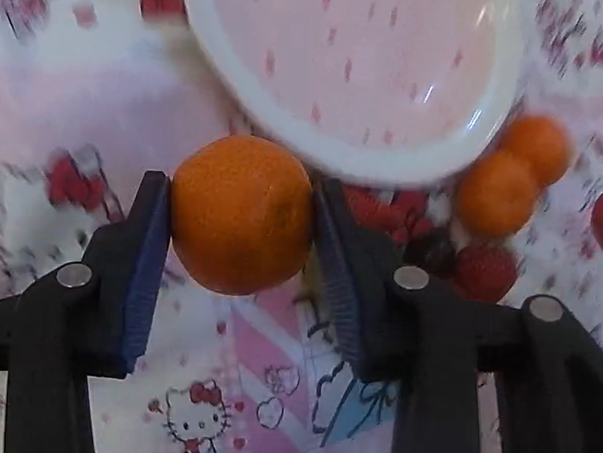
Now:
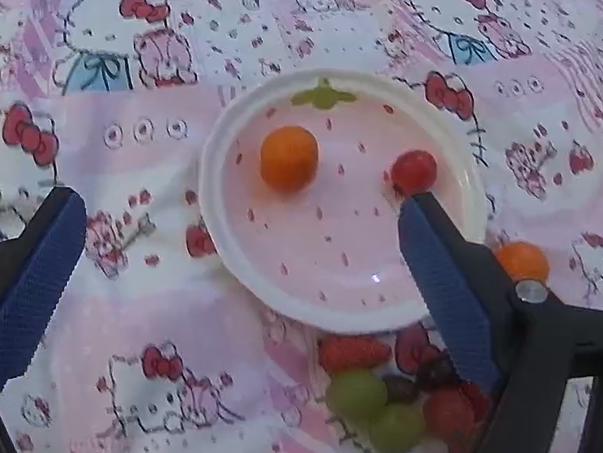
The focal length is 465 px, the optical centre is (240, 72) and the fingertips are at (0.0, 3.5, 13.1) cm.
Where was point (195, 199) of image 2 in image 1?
out of view
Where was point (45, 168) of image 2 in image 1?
out of view
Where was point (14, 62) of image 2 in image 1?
out of view
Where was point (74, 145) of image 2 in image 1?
out of view
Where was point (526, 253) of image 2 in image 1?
[547, 134]
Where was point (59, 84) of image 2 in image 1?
out of view
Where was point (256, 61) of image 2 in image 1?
out of view
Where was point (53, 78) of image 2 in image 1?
out of view
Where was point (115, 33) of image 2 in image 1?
out of view
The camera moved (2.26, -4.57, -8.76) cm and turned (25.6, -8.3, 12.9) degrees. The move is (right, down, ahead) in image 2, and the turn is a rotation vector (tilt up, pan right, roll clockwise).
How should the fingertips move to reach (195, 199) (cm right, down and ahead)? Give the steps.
Match in image 1: out of view, so can't triangulate
Estimated depth ≈ 29.2 cm
Right of the camera ≈ -2.9 cm
Down from the camera ≈ 8.2 cm
From the fingertips = (right, down, depth) − fingertips = (-2.9, 8.2, 29.2) − (0.0, 3.5, 13.1) = (-2.9, 4.7, 16.1) cm
Between the fingers? no
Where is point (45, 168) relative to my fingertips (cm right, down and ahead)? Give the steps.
Match in image 1: out of view, so can't triangulate
Estimated depth ≈ 27.6 cm
Right of the camera ≈ -12.6 cm
Down from the camera ≈ 6.2 cm
From the fingertips = (right, down, depth) − fingertips = (-12.6, 6.2, 27.6) − (0.0, 3.5, 13.1) = (-12.6, 2.7, 14.5) cm
Between the fingers? no
